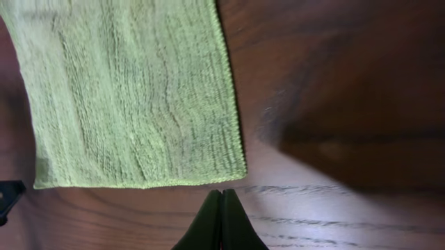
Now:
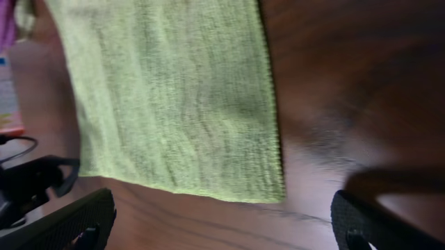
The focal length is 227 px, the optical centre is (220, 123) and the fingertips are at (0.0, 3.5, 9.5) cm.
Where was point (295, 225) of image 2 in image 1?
[257, 197]
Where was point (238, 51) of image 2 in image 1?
[201, 47]
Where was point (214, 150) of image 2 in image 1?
[182, 139]
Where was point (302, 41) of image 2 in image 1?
[253, 35]
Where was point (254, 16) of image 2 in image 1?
[213, 16]
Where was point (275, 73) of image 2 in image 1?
[233, 64]
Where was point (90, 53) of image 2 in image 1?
[48, 57]
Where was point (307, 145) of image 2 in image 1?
[262, 124]
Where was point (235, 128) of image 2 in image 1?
[200, 116]
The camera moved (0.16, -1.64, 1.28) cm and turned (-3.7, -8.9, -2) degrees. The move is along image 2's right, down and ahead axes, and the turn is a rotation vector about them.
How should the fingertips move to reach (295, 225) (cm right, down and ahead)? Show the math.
Match in image 1: (257, 197)
Lens distortion: small
Corrected for the turn = (257, 197) rotated by (3.7, 8.9, 2) degrees = (291, 185)
Parallax in y = 185 − 225 = -40 px
Pixels from centre = 185 − 123 = 62 px
Depth = (focal length × move down − pixels from centre × move ahead) / parallax = (227 × (-1.64) − 62 × 1.28) / (-40) = (-372.28 − 79.36) / (-40) = -451.64 / (-40) = 11.3 cm
Right of the camera = (x − centre x) × depth / focal length = (295 − 220) × 11.3 / 227 = 3.7 cm
Down from the camera = (y − centre y) × depth / focal length = (225 − 123) × 11.3 / 227 = 5.1 cm
From the fingertips = (right, down, depth) − fingertips = (3.7, 5.1, 11.3) − (0.0, 3.5, 9.5) = (3.7, 1.6, 1.8) cm
Between the fingers? no
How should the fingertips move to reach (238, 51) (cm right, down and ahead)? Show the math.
Match in image 1: (201, 47)
Lens distortion: small
Corrected for the turn = (201, 47) rotated by (3.7, 8.9, 2) degrees = (239, 30)
Parallax in y = 30 − 51 = -21 px
Pixels from centre = 30 − 123 = -93 px
Depth = (focal length × move down − pixels from centre × move ahead) / parallax = (227 × (-1.64) − (-93) × 1.28) / (-21) = (-372.28 − (-119.04)) / (-21) = -253.24 / (-21) = 12.1 cm
Right of the camera = (x − centre x) × depth / focal length = (238 − 220) × 12.1 / 227 = 1.0 cm
Down from the camera = (y − centre y) × depth / focal length = (51 − 123) × 12.1 / 227 = -3.8 cm
From the fingertips = (right, down, depth) − fingertips = (1.0, -3.8, 12.1) − (0.0, 3.5, 9.5) = (1.0, -7.3, 2.6) cm
Between the fingers? no
